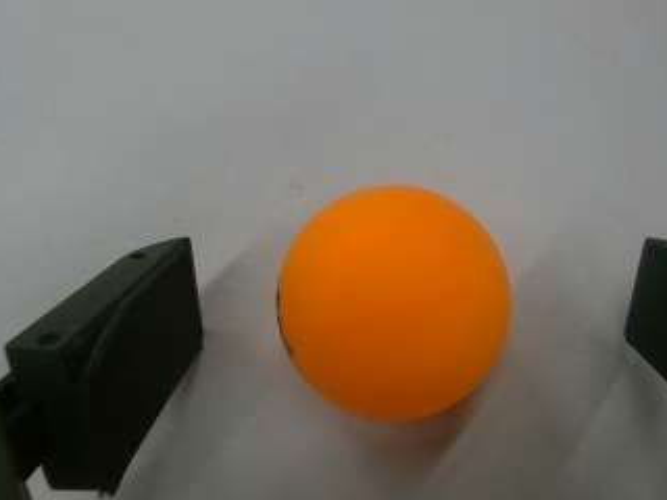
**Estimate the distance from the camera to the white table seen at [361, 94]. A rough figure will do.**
The estimated depth of the white table seen at [361, 94] from the camera is 0.13 meters.

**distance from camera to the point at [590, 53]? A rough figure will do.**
The camera sees the point at [590, 53] at a depth of 0.13 meters.

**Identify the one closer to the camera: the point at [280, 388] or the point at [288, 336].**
Measured from the camera, the closer of the point at [280, 388] and the point at [288, 336] is the point at [288, 336].

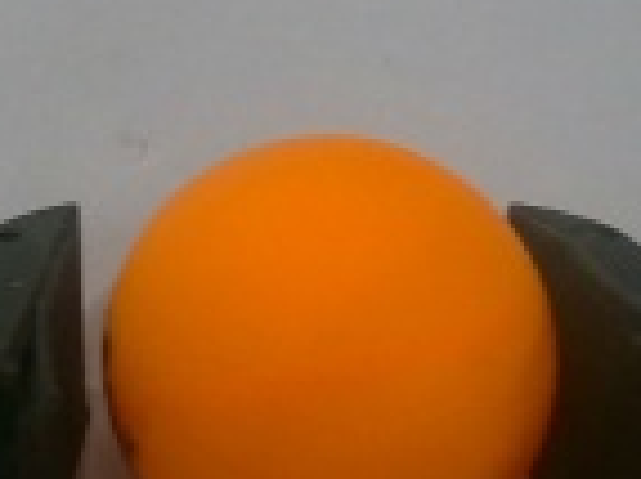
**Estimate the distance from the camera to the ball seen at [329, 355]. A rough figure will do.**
The estimated depth of the ball seen at [329, 355] from the camera is 0.08 meters.

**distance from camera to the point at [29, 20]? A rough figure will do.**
The camera sees the point at [29, 20] at a depth of 0.13 meters.

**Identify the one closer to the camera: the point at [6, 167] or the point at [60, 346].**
Measured from the camera, the closer of the point at [6, 167] and the point at [60, 346] is the point at [60, 346].

